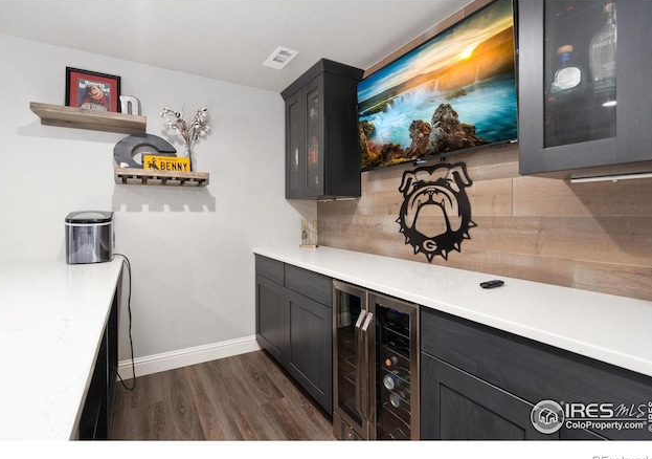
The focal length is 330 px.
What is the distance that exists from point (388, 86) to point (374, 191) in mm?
744

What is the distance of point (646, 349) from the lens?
78cm

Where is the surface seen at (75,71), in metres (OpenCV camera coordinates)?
(-1.76, -1.10, 2.28)

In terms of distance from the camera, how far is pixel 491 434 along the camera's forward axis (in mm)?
1049

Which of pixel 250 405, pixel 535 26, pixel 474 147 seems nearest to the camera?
pixel 535 26

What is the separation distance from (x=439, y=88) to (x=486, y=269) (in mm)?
1037

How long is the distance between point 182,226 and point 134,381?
3.98 ft

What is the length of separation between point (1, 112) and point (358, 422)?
2892 millimetres

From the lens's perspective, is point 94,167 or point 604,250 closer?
point 604,250

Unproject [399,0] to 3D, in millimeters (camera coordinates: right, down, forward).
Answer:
(403, -1261, 1798)

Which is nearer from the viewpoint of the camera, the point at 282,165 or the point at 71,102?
the point at 71,102

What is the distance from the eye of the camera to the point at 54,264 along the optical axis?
205 cm

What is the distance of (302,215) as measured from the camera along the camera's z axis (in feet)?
10.7

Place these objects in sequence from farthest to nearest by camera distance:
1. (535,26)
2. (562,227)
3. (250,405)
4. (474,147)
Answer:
(250,405)
(474,147)
(562,227)
(535,26)

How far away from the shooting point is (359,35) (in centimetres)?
214

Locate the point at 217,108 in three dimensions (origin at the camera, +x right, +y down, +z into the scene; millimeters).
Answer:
(-942, -1044, 2810)

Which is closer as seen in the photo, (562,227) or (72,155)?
(562,227)

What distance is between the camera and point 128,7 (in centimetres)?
185

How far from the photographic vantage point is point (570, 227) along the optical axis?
141 cm

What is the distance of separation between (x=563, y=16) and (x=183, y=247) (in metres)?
2.69

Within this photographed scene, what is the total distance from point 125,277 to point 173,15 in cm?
183

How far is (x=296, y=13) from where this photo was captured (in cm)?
189

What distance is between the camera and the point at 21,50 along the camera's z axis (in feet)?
7.07
